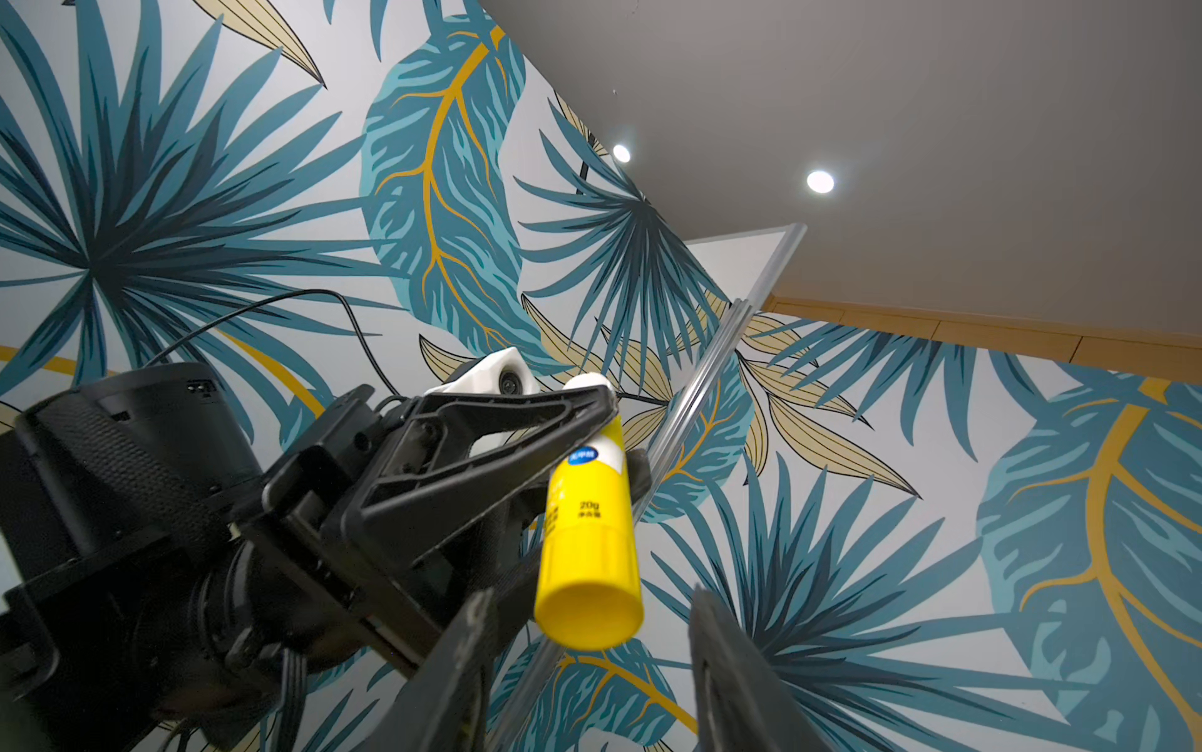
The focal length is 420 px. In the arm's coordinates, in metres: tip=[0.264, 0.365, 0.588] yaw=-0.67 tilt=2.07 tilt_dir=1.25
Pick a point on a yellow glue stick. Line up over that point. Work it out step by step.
Yellow glue stick: at (590, 588)
Where the gripper would land: (594, 610)
Offset right in the picture ≈ -0.003 m
Offset up in the picture ≈ -0.003 m
Picture right, in the arm's axes = (cos(yaw), sin(yaw)) = (cos(-0.67), sin(-0.67)) = (0.784, -0.621)
Picture up, in the arm's axes = (-sin(yaw), cos(yaw)) = (0.621, 0.784)
Move = offset right × picture right + offset up × picture up = -0.003 × (0.784, -0.621) + (-0.003) × (0.621, 0.784) = (-0.004, 0.000) m
New position = tip + move = (0.264, 0.365) + (-0.004, 0.000) = (0.260, 0.365) m
Length of the move = √((-0.004)² + 0.000²) = 0.004 m
Lined up before moving (within 0.02 m)? 0.004 < 0.02, so yes
